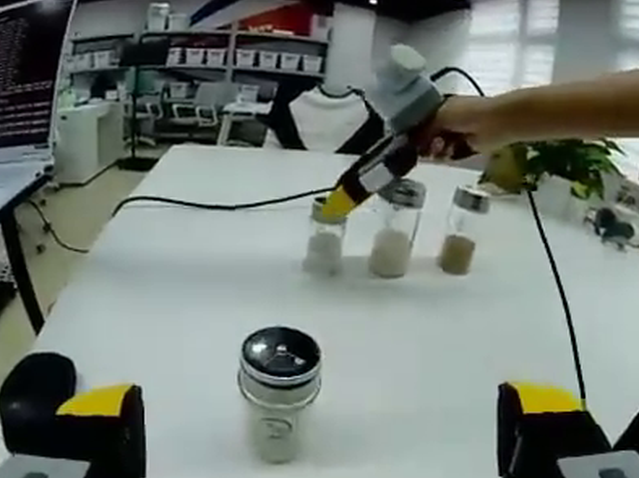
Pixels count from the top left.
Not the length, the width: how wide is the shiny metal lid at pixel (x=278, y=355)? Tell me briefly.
Somewhere near 4.1 centimeters.
